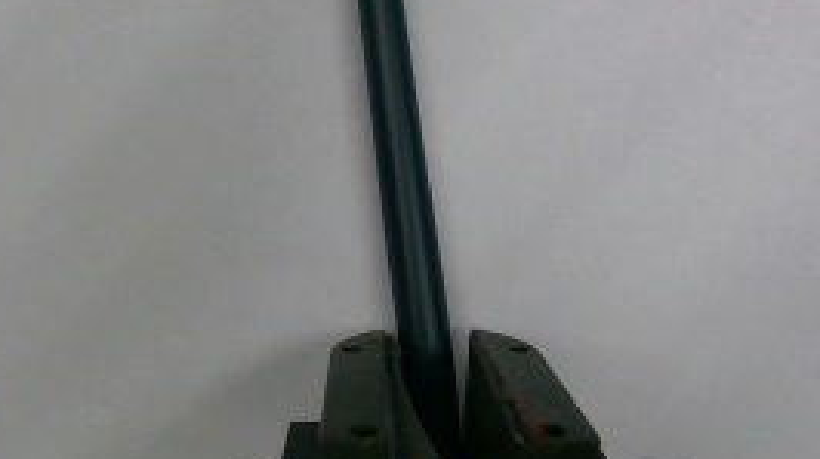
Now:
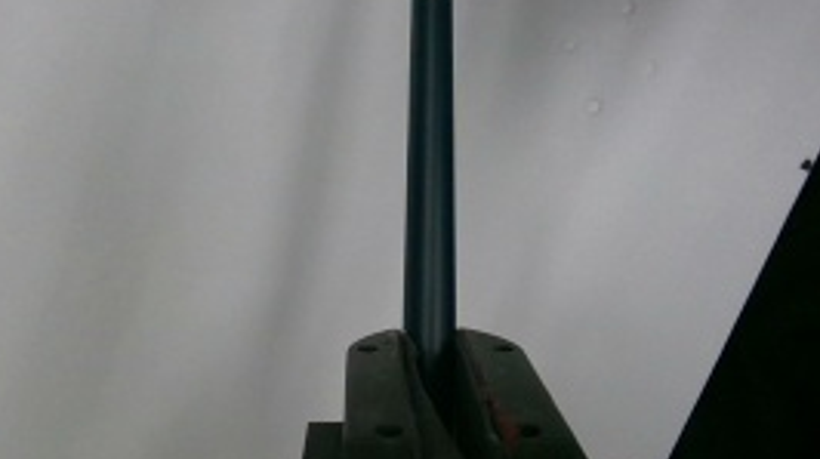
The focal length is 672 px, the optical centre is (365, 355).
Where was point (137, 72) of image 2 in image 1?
out of view
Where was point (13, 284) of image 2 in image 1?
[191, 71]
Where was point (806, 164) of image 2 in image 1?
out of view
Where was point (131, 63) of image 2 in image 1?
out of view
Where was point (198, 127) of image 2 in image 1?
out of view
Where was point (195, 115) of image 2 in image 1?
out of view
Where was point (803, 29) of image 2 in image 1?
out of view
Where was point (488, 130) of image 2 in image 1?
out of view
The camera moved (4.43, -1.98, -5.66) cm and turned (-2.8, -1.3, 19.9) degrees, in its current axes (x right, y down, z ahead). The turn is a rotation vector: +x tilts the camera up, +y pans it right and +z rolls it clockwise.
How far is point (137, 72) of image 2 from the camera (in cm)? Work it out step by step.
Same point in image 1: out of view, so can't triangulate
Estimated depth ≈ 14.8 cm
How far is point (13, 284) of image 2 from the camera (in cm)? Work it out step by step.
Same point in image 1: (191, 71)
Lens distortion: small
With the camera's turn undone = (191, 71) rotated by (2.8, 1.3, -19.9) degrees = (111, 110)
Parallax in y = 110 - 284 = -174 px
Pixels from centre = 110 - 355 = -245 px
Depth = (focal length · move down - pixels from centre · move ahead) / parallax = (672 · (-1.98) - (-245) · (-5.66)) / (-174) = (-1330.56 - 1386.7) / (-174) = -2717.26 / (-174) = 15.6 cm
